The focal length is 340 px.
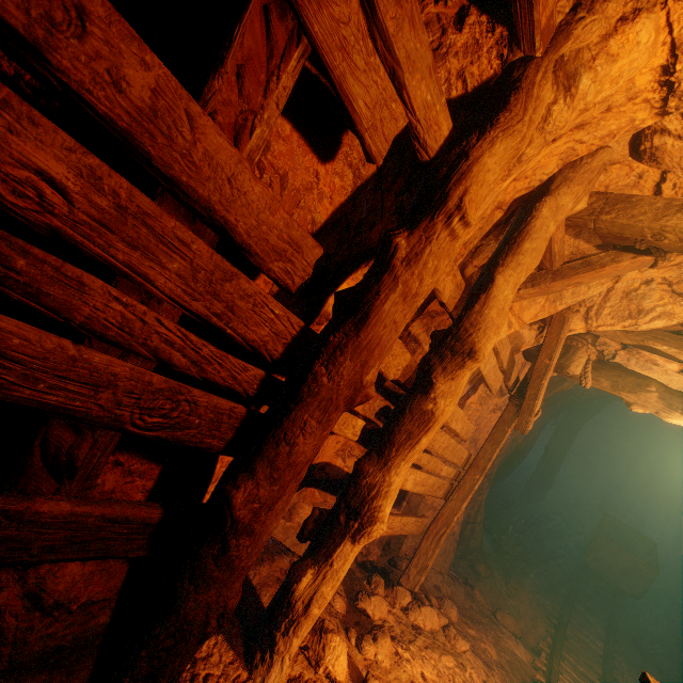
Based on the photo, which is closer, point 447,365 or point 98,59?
point 98,59

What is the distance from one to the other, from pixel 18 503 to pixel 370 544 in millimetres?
4866

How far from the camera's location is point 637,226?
8.38 feet

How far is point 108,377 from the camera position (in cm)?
113

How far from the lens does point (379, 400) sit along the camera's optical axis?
11.5 ft

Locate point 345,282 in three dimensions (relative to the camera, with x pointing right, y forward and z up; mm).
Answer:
(24, 2178, 378)

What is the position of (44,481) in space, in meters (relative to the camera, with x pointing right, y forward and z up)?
(-1.04, 1.19, -0.49)

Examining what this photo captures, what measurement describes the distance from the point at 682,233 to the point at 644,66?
1153 millimetres

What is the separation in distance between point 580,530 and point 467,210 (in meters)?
12.3

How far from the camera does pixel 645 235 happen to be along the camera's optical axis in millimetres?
2582

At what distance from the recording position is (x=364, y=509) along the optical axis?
7.63 ft

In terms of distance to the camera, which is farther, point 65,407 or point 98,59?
point 65,407

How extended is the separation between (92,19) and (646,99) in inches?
115

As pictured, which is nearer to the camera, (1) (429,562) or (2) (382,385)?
(2) (382,385)

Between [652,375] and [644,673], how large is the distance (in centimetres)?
444

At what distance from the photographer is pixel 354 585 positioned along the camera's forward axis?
13.5 ft

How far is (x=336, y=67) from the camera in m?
1.24

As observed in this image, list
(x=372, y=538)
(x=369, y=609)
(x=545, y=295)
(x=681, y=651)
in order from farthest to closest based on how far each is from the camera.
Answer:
(x=681, y=651) → (x=369, y=609) → (x=545, y=295) → (x=372, y=538)

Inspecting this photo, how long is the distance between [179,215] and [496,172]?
1.55 meters

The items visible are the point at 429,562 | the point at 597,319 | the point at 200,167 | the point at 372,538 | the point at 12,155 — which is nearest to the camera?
the point at 12,155

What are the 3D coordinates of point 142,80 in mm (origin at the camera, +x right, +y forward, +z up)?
(-521, 894, 683)

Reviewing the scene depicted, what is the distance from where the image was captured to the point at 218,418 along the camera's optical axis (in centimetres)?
150

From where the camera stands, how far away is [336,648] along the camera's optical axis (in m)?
2.59
